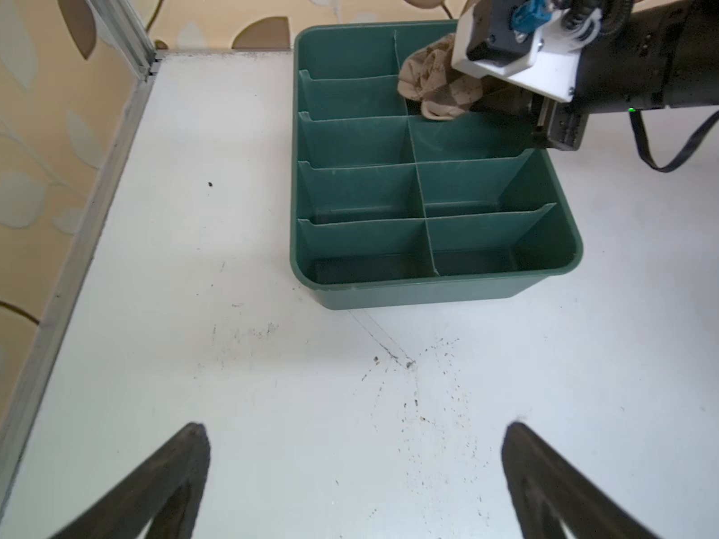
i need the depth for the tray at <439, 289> 25.5 cm.
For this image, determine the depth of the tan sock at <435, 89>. 28.2 cm.
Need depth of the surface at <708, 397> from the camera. 27.7 cm.
